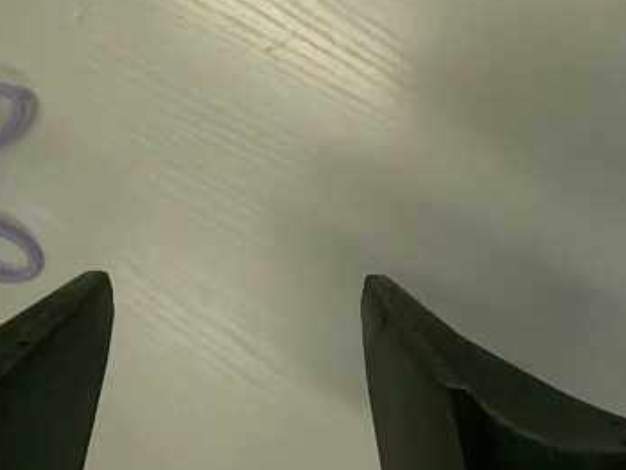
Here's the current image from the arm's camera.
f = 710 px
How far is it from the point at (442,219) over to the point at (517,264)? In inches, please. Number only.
1.2
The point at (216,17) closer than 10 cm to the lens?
no
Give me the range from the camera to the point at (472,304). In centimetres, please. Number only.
26.7
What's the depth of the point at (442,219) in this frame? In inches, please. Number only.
10.3
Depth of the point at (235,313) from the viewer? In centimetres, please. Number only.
28.3
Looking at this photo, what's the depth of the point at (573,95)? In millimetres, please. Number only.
245
